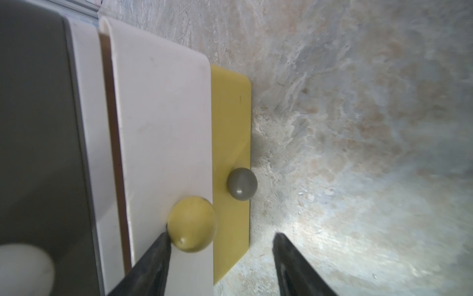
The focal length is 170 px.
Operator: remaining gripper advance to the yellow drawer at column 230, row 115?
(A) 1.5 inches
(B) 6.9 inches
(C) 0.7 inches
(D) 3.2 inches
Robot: (D) 3.2 inches
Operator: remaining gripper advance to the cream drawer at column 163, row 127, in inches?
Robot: 0.8 inches
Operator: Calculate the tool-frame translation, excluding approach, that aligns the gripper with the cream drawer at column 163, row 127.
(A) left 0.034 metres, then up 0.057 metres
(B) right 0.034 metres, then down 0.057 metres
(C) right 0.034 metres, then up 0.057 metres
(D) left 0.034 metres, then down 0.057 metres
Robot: (A) left 0.034 metres, then up 0.057 metres
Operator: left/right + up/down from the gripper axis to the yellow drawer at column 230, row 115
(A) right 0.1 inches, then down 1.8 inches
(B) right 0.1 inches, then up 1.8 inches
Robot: (B) right 0.1 inches, then up 1.8 inches
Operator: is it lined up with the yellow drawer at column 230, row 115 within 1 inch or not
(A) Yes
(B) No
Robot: (B) No
